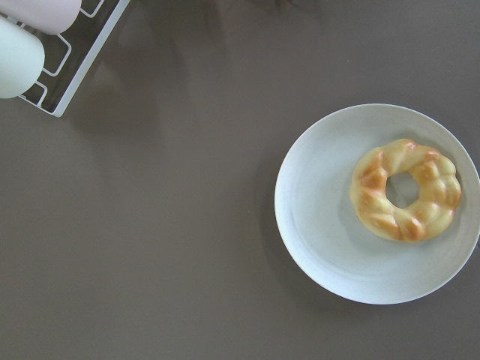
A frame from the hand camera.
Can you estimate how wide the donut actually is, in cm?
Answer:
10.5 cm
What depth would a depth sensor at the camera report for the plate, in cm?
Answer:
35.9 cm
